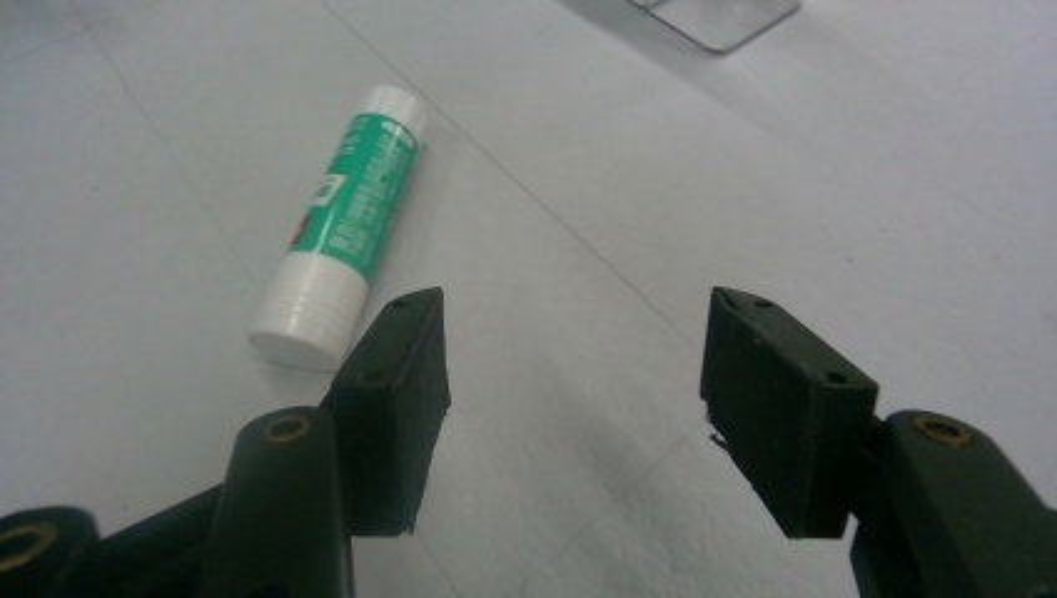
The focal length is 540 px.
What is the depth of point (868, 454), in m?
0.067
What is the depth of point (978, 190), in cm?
18.6
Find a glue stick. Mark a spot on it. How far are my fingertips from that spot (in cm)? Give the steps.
Where the fingertips would meet: pixel (570, 329), depth ≈ 11.2 cm
Glue stick: pixel (302, 330), depth ≈ 14.1 cm
Forward = object depth - fingertip depth = 14.1 - 11.2 = 2.9 cm
Right of the fingertips ≈ -6.7 cm
Down from the fingertips ≈ 0.2 cm
Straight-line distance = √(forward² + right² + down²) = √(2.9² + (-6.7)² + 0.2²) = 7.3 cm
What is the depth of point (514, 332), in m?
0.165
